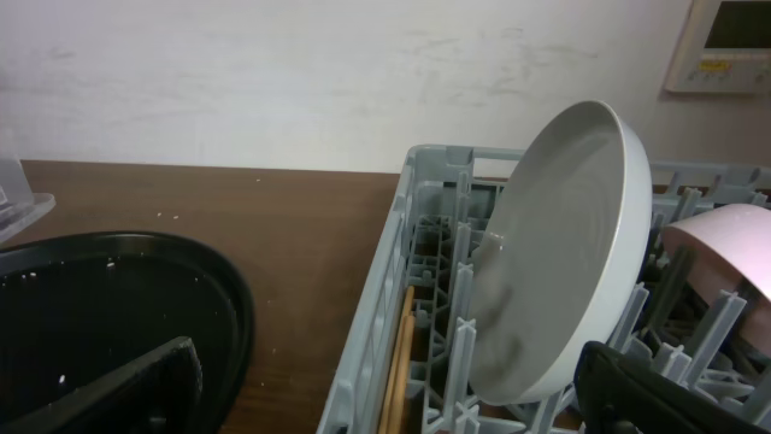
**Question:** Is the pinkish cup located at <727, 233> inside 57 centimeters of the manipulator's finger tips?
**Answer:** yes

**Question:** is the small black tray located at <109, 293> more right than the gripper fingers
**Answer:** no

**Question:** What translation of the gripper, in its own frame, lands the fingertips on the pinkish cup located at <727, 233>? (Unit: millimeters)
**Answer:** The fingertips will meet the pinkish cup located at <727, 233> after a gripper-frame move of 221 millimeters right, 43 millimeters down and 152 millimeters forward.

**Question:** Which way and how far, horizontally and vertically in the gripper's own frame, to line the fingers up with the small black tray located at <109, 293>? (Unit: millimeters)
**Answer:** The gripper should go 262 millimeters left and 150 millimeters down.

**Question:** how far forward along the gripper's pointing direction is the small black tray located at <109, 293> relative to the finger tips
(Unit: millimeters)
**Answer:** 232 millimeters along the approach axis.

